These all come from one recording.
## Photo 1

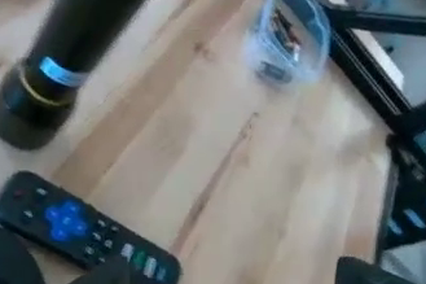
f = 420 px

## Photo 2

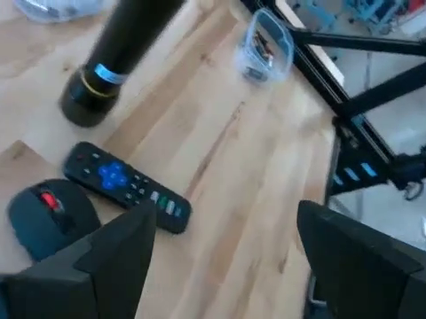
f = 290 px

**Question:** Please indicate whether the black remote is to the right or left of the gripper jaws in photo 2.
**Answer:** left

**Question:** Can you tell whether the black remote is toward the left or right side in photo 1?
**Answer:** left

